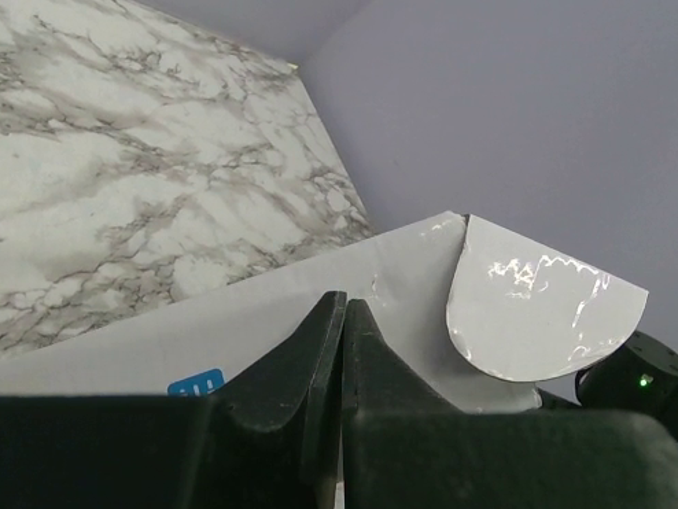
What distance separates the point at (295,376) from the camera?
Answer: Looks like 8.9 centimeters.
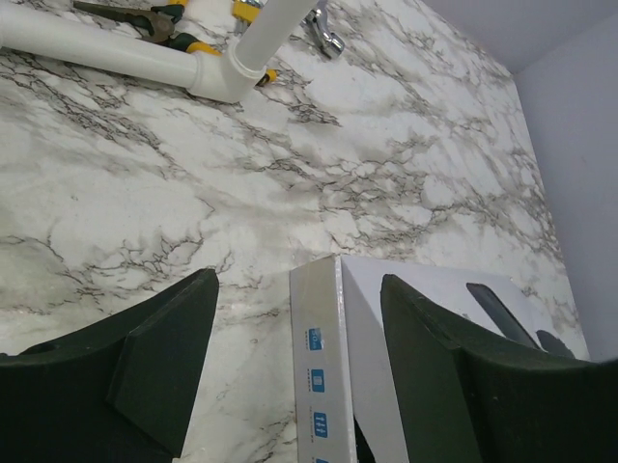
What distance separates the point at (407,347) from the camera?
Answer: Looks like 10.6 centimeters.
